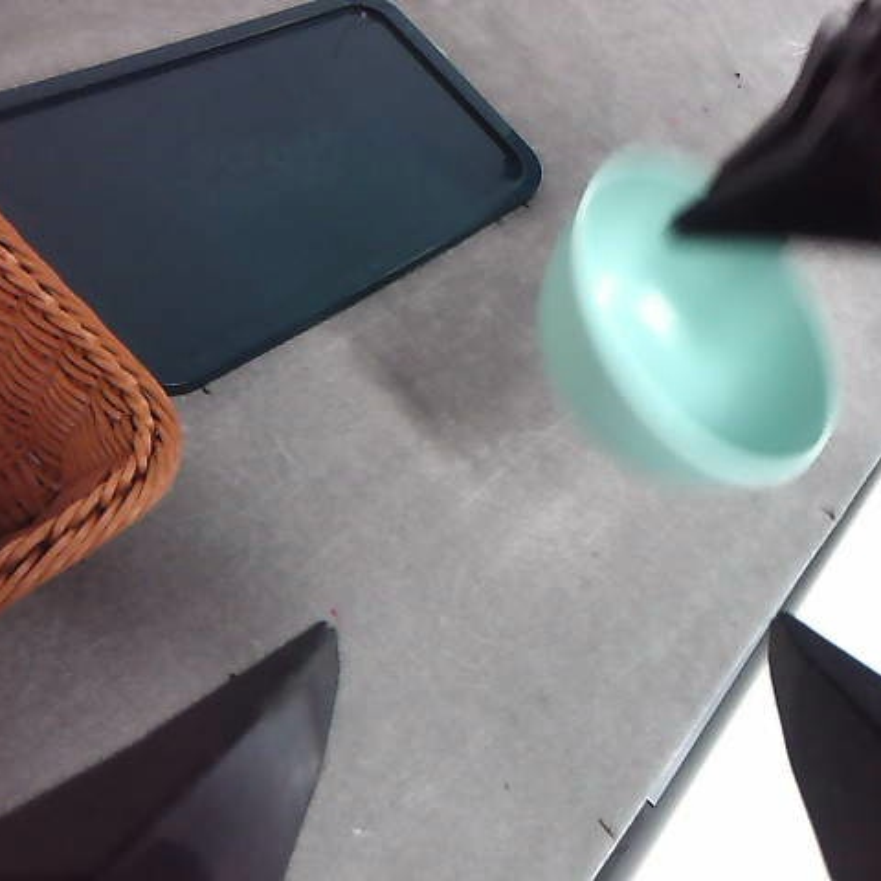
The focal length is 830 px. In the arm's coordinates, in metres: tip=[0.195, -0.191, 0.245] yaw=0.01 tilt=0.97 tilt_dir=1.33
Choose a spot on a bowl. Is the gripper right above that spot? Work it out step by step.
Bowl: pixel (691, 322)
Going straight down, the gripper lands at: (348, 842)
Offset right in the picture ≈ 0.108 m
Offset up in the picture ≈ 0.198 m
Picture right, in the arm's axes = (cos(yaw), sin(yaw)) = (cos(0.01), sin(0.01)) = (1.000, 0.010)
Picture up, in the arm's axes = (-sin(yaw), cos(yaw)) = (-0.010, 1.000)
Move = offset right × picture right + offset up × picture up = 0.108 × (1.000, 0.010) + 0.198 × (-0.010, 1.000) = (0.106, 0.199) m
Target = tip + move = (0.195, -0.191) + (0.106, 0.199) = (0.301, 0.008) m
Length of the move = √(0.106² + 0.199²) = 0.225 m
Lined up (within 0.02 m)? 0.225 ≥ 0.02, so no
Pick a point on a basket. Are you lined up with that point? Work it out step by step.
Basket: pixel (32, 402)
Going straight down, the gripper lands at: (348, 842)
Offset right in the picture ≈ -0.135 m
Offset up in the picture ≈ 0.131 m
Picture right, in the arm's axes = (cos(yaw), sin(yaw)) = (cos(0.01), sin(0.01)) = (1.000, 0.010)
Picture up, in the arm's axes = (-sin(yaw), cos(yaw)) = (-0.010, 1.000)
Move = offset right × picture right + offset up × picture up = -0.135 × (1.000, 0.010) + 0.131 × (-0.010, 1.000) = (-0.136, 0.130) m
Target = tip + move = (0.195, -0.191) + (-0.136, 0.130) = (0.059, -0.061) m
Length of the move = √((-0.136)² + 0.130²) = 0.188 m
Lined up (within 0.02 m)? 0.188 ≥ 0.02, so no
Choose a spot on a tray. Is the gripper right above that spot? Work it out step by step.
Tray: pixel (234, 167)
Going straight down, the gripper lands at: (348, 842)
Offset right in the picture ≈ -0.097 m
Offset up in the picture ≈ 0.291 m
Picture right, in the arm's axes = (cos(yaw), sin(yaw)) = (cos(0.01), sin(0.01)) = (1.000, 0.010)
Picture up, in the arm's axes = (-sin(yaw), cos(yaw)) = (-0.010, 1.000)
Move = offset right × picture right + offset up × picture up = -0.097 × (1.000, 0.010) + 0.291 × (-0.010, 1.000) = (-0.100, 0.290) m
Target = tip + move = (0.195, -0.191) + (-0.100, 0.290) = (0.095, 0.099) m
Length of the move = √((-0.100)² + 0.290²) = 0.307 m
Lined up (within 0.02 m)? 0.307 ≥ 0.02, so no
